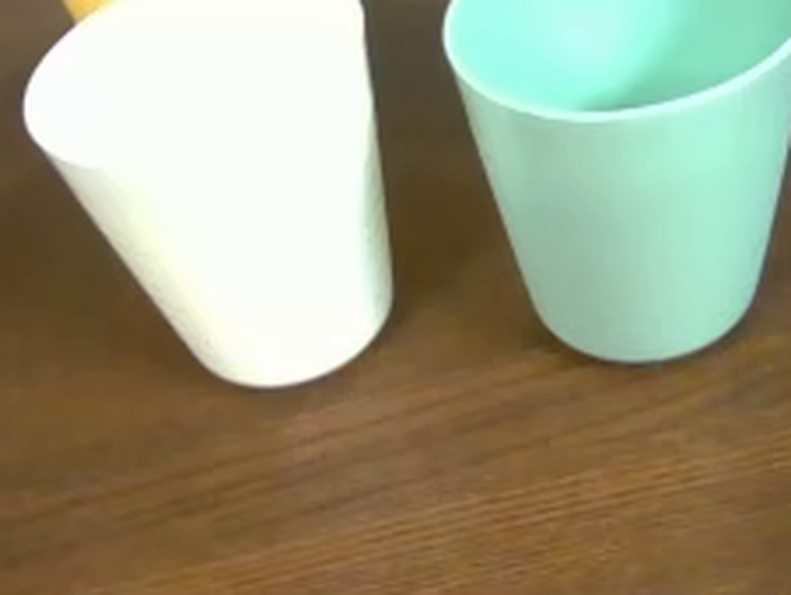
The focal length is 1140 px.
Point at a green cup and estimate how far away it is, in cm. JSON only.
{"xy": [628, 29], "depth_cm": 27.2}
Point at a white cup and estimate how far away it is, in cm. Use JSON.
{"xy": [201, 106], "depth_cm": 28.2}
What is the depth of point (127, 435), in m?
0.301
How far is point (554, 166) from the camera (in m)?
0.226
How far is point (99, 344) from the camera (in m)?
0.325
